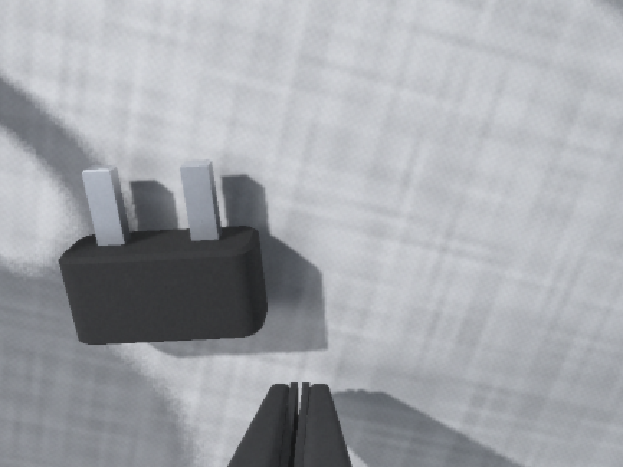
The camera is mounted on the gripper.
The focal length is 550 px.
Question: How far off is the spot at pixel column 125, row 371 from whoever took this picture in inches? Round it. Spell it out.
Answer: six inches

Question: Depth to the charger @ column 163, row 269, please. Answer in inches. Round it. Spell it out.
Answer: five inches

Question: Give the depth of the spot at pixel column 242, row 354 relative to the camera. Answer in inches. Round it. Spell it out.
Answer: six inches

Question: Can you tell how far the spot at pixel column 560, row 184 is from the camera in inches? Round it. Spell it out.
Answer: five inches

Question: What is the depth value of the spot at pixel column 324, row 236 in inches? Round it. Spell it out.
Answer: five inches

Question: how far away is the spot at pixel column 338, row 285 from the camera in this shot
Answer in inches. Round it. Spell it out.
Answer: six inches

